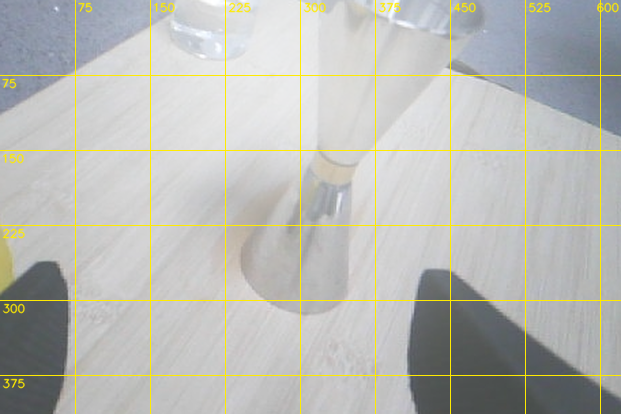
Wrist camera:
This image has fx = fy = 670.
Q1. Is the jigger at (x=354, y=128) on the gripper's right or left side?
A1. right

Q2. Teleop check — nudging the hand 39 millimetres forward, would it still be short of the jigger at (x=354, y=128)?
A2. yes

